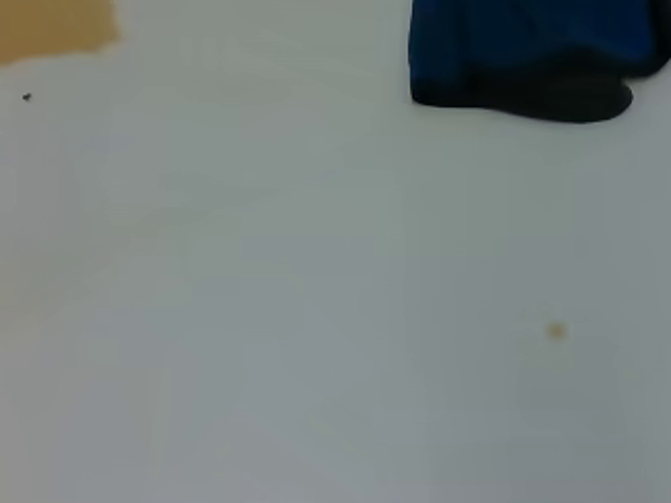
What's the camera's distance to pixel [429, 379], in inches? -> 20.0 in
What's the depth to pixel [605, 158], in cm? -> 55.7 cm
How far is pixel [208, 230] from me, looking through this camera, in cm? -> 54.7 cm
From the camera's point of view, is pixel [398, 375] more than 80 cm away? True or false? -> False
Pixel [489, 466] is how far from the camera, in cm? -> 48.8 cm
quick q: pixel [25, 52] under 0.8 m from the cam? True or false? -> True
